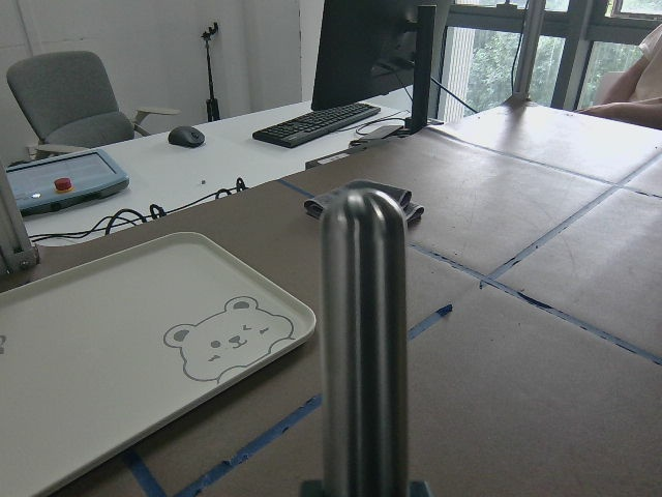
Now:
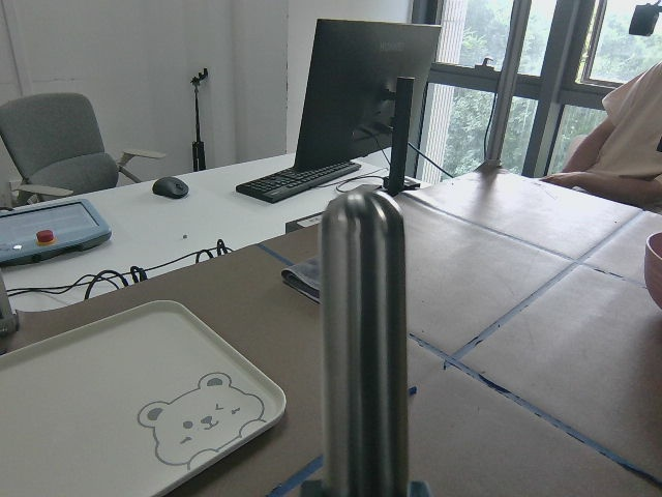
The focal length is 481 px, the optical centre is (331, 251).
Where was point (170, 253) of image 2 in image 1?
[188, 197]
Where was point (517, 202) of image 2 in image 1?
[549, 132]
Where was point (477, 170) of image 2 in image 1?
[504, 104]
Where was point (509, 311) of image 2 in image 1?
[546, 232]
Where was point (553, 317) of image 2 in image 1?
[595, 237]
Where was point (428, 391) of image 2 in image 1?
[465, 309]
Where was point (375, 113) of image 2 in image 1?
[396, 46]
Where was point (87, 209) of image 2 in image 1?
[103, 159]
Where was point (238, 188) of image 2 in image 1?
[255, 135]
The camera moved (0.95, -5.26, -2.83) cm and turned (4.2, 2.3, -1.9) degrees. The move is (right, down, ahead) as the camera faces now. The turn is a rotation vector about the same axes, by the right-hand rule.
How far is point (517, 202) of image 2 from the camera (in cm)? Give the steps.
Same point in image 1: (549, 132)
Lens distortion: small
With the camera's turn undone = (549, 132) rotated by (-4.2, -2.3, 1.9) degrees = (526, 177)
Disparity in y = 177 - 202 = -25 px
Pixels from centre = 177 - 251 = -74 px
Depth = (focal length * move down - pixels from centre * move ahead) / disparity = (481 * (-5.26) - (-74) * (-2.83)) / (-25) = (-2530.06 - 209.42) / (-25) = -2739.48 / (-25) = 109.6 cm
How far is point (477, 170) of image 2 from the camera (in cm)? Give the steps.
Same point in image 1: (504, 104)
Lens distortion: small
With the camera's turn undone = (504, 104) rotated by (-4.2, -2.3, 1.9) degrees = (484, 149)
Disparity in y = 149 - 170 = -21 px
Pixels from centre = 149 - 251 = -102 px
Depth = (focal length * move down - pixels from centre * move ahead) / disparity = (481 * (-5.26) - (-102) * (-2.83)) / (-21) = (-2530.06 - 288.66) / (-21) = -2818.72 / (-21) = 134.2 cm
